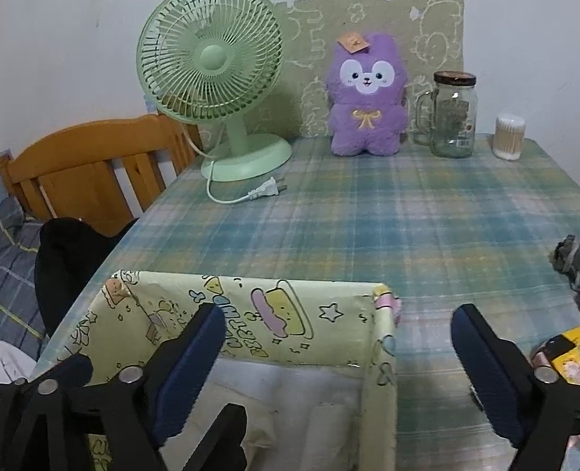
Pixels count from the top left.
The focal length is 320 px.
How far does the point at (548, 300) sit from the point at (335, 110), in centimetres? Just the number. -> 43.1
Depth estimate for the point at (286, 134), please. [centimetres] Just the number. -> 65.0
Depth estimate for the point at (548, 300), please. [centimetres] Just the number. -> 22.9
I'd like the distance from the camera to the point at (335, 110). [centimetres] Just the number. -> 51.3
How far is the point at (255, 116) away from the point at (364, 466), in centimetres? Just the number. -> 63.9
